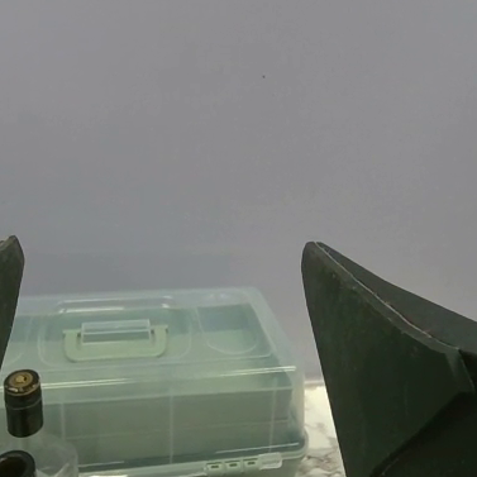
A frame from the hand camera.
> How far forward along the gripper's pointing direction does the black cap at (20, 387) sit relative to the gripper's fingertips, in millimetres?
Around 50 millimetres forward.
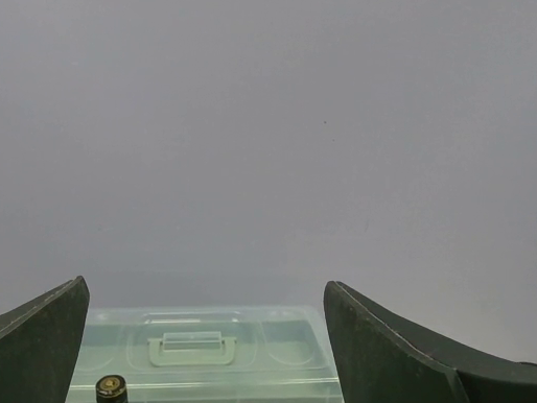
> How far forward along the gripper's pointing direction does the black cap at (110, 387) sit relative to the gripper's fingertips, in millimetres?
Around 57 millimetres forward.
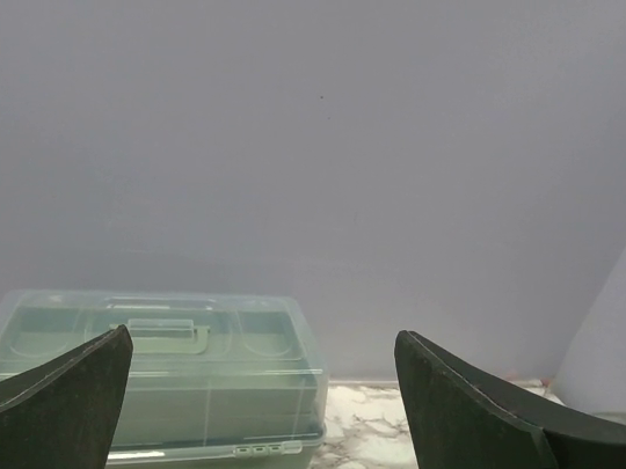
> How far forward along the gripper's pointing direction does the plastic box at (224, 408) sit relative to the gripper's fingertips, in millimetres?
Around 146 millimetres forward.
